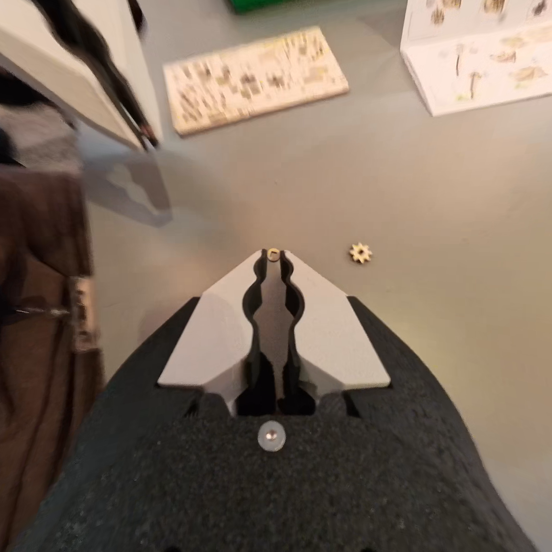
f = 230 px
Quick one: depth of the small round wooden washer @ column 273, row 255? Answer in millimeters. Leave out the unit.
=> 175
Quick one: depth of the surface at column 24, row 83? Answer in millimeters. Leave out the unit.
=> 124
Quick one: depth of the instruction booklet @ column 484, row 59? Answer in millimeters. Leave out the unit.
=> 216
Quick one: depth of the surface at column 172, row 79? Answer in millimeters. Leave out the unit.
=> 234
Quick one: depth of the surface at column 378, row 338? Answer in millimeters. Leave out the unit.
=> 77
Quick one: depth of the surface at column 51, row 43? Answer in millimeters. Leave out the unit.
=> 85
